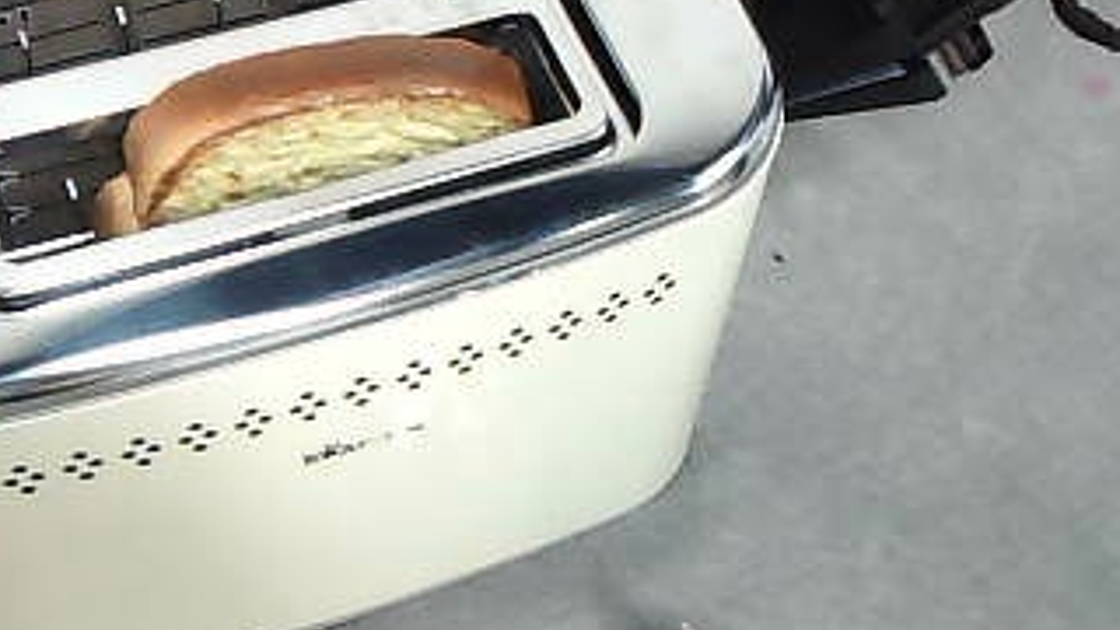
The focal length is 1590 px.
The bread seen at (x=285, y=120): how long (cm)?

9.5

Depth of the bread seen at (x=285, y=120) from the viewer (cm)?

34.7

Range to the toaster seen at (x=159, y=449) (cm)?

36.0

